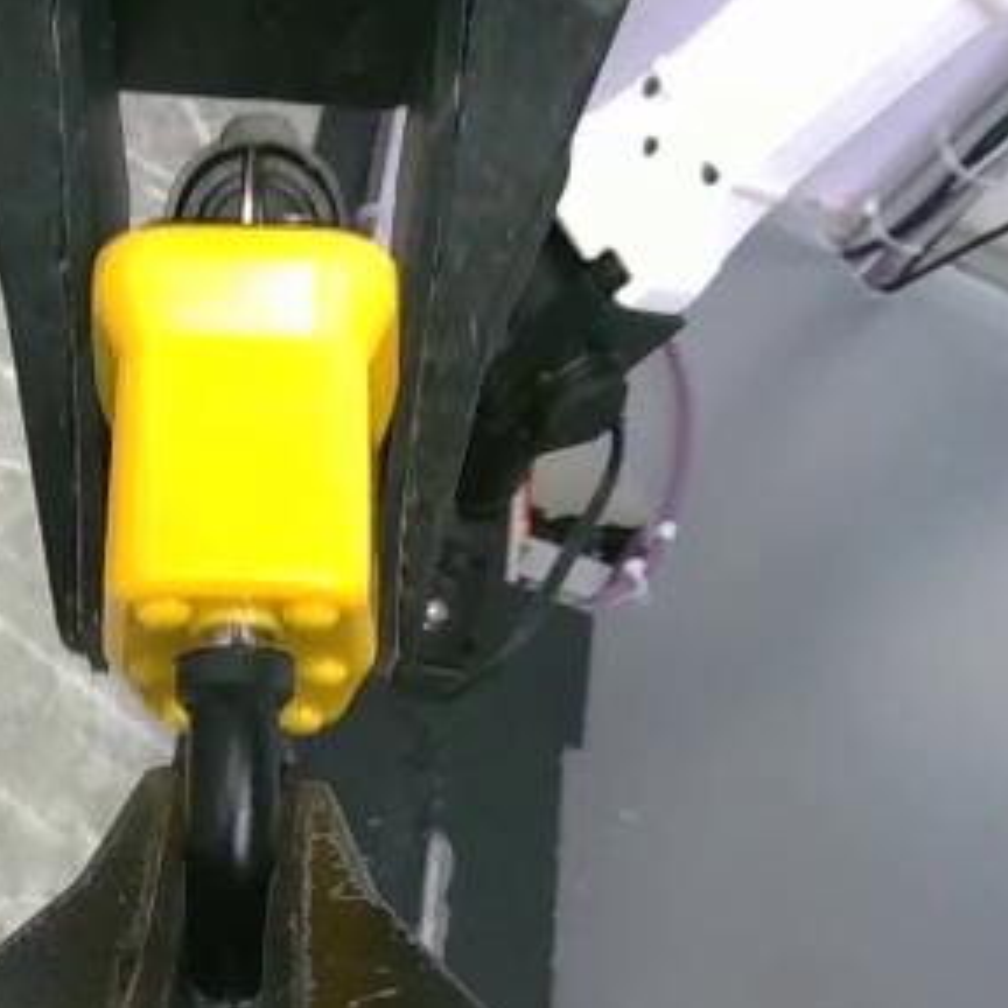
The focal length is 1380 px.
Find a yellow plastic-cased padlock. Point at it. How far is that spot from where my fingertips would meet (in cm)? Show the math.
Where the fingertips would meet: pixel (252, 808), depth ≈ 14.9 cm
Yellow plastic-cased padlock: pixel (246, 341), depth ≈ 11.9 cm
Ahead = object depth - fingertip depth = 11.9 - 14.9 = -3.0 cm
Right of the fingertips ≈ 0.1 cm
Down from the fingertips ≈ -4.4 cm
Total distance = √(ahead² + right² + down²) = √((-3.0)² + 0.1² + (-4.4)²) = 5.3 cm
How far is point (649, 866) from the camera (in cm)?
53.8
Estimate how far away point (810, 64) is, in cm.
40.6
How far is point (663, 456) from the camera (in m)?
0.645
